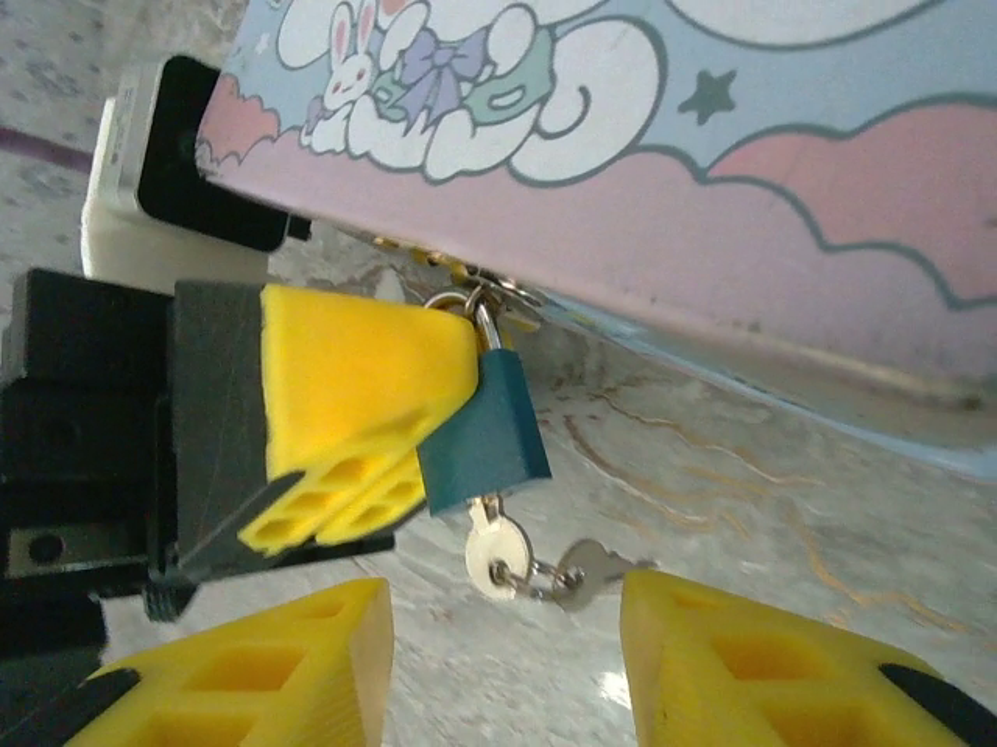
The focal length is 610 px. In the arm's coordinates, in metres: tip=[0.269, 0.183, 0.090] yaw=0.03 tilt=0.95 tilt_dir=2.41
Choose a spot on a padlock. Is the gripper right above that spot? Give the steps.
Padlock: pixel (486, 438)
Going straight down, the gripper lands at: (731, 550)
Gap right in the picture ≈ -0.007 m
Gap up in the picture ≈ 0.025 m
Picture right, in the arm's axes = (cos(yaw), sin(yaw)) = (cos(0.03), sin(0.03)) = (1.000, 0.030)
Picture up, in the arm's axes = (-sin(yaw), cos(yaw)) = (-0.030, 1.000)
Move = gap right × picture right + gap up × picture up = -0.007 × (1.000, 0.030) + 0.025 × (-0.030, 1.000) = (-0.008, 0.025) m
Goal = tip + move = (0.269, 0.183) + (-0.008, 0.025) = (0.261, 0.208) m
Length of the move = √((-0.008)² + 0.025²) = 0.026 m
Lined up (within 0.02 m)? 0.026 ≥ 0.02, so no
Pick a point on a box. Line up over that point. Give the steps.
Box: pixel (748, 173)
Going straight down, the gripper lands at: (731, 550)
Gap right in the picture ≈ 0.047 m
Gap up in the picture ≈ 0.049 m
Picture right, in the arm's axes = (cos(yaw), sin(yaw)) = (cos(0.03), sin(0.03)) = (1.000, 0.030)
Picture up, in the arm's axes = (-sin(yaw), cos(yaw)) = (-0.030, 1.000)
Move = gap right × picture right + gap up × picture up = 0.047 × (1.000, 0.030) + 0.049 × (-0.030, 1.000) = (0.046, 0.050) m
Goal = tip + move = (0.269, 0.183) + (0.046, 0.050) = (0.315, 0.233) m
Length of the move = √(0.046² + 0.050²) = 0.068 m
Lined up before moving (within 0.02 m)? 0.068 ≥ 0.02, so no
